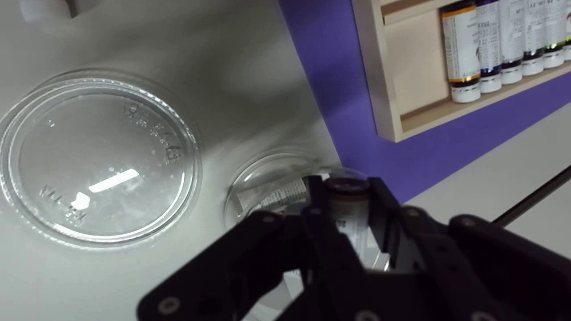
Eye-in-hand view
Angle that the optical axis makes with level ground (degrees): 66°
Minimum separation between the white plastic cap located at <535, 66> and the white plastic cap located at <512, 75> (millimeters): 9 millimeters
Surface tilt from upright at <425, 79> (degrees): 89°
